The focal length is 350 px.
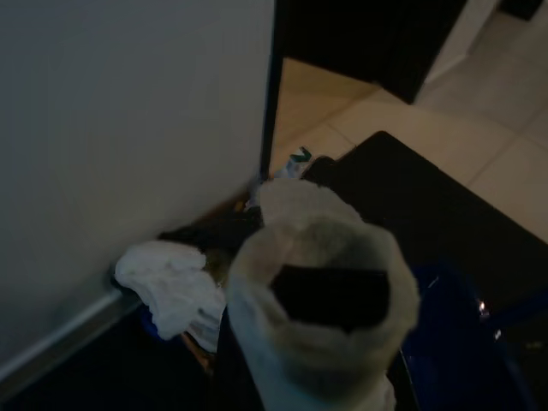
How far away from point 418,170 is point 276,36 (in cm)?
74.2

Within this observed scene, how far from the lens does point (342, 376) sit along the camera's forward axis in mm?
112

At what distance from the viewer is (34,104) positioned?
0.34 metres

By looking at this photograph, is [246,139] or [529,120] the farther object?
[529,120]

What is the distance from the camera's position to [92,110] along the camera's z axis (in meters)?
0.39

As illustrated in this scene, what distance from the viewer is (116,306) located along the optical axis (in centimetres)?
70.4

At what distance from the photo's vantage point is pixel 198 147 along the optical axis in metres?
0.58

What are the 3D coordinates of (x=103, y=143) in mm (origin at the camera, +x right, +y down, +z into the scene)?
(-210, -71, 431)

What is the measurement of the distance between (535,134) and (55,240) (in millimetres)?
1560

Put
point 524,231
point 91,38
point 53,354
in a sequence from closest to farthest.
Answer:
point 91,38, point 53,354, point 524,231

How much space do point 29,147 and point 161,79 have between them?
0.16 metres

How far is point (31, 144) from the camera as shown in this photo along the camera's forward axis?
365 mm

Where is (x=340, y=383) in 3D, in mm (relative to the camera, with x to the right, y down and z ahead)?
(22, 59, 112)

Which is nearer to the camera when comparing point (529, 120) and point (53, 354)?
point (53, 354)

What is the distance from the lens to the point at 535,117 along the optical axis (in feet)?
4.48

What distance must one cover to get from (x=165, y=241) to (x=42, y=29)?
0.38 meters

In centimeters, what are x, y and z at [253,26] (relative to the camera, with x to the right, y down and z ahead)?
(-2.9, -24.2, 48.4)

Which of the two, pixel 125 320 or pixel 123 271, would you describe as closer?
pixel 123 271

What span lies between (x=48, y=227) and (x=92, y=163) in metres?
0.11

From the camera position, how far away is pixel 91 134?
1.345 ft

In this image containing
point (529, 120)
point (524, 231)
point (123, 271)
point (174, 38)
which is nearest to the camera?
point (174, 38)

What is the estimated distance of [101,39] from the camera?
34.6 centimetres

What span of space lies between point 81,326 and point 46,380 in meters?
0.12
